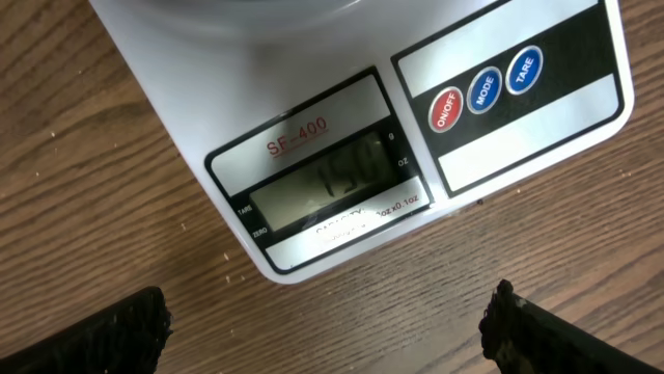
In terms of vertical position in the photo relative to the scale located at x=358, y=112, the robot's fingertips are further down.
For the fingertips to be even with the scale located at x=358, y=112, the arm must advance 44 millimetres.
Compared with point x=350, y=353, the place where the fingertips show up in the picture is higher.
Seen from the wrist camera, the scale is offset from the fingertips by 9 millimetres right.
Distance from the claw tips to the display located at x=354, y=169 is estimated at 49 millimetres.
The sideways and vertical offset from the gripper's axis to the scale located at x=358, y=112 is 9 millimetres right and 45 millimetres up.
